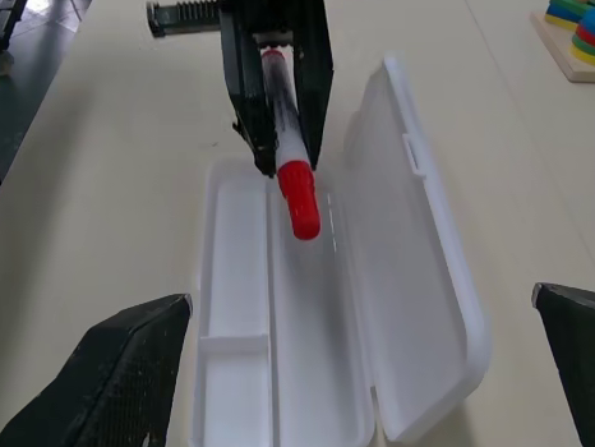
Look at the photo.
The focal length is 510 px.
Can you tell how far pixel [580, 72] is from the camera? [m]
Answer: Its depth is about 0.475 m.
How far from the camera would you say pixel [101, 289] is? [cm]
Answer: Roughly 29.5 cm.
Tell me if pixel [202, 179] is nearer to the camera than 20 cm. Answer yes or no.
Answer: no
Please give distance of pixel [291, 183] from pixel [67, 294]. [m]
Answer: Close to 0.171 m.
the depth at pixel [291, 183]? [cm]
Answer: About 19.8 cm from the camera.
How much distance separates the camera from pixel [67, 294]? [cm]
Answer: About 29.2 cm from the camera.
